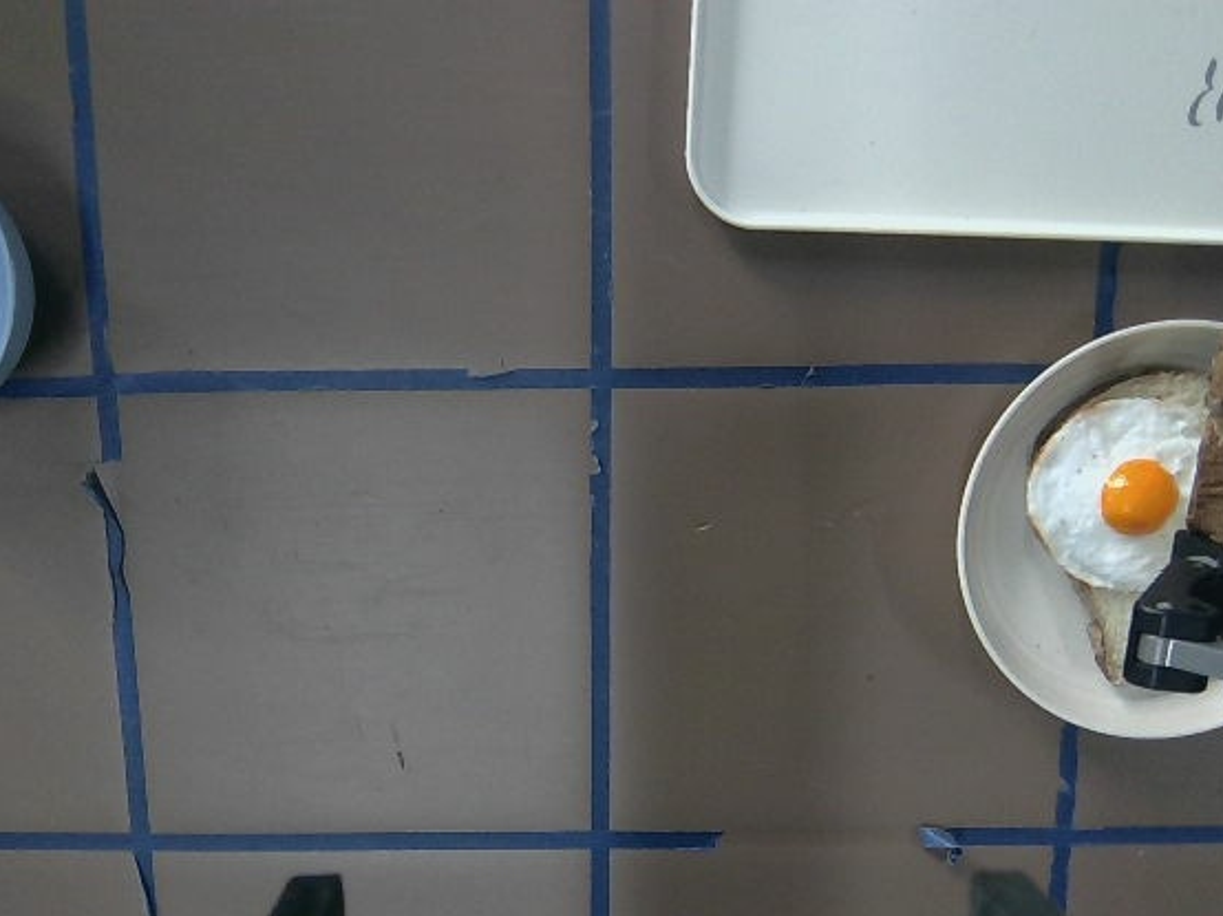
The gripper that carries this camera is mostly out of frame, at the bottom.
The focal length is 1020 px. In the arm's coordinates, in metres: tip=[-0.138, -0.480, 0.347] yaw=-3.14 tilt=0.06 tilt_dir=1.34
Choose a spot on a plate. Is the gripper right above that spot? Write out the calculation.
Plate: at (1021, 601)
Going straight down, the gripper lands at: (603, 536)
Error right in the picture ≈ 0.206 m
Error up in the picture ≈ -0.034 m
Picture right, in the arm's axes = (cos(yaw), sin(yaw)) = (cos(-3.14), sin(-3.14)) = (-1.000, -0.002)
Picture up, in the arm's axes = (-sin(yaw), cos(yaw)) = (0.002, -1.000)
Move = error right · picture right + error up · picture up = 0.206 · (-1.000, -0.002) + (-0.034) · (0.002, -1.000) = (-0.206, 0.034) m
Target = tip + move = (-0.138, -0.480) + (-0.206, 0.034) = (-0.344, -0.446) m
Distance to move = √((-0.206)² + 0.034²) = 0.209 m
Lined up (within 0.02 m)? 0.209 ≥ 0.02, so no
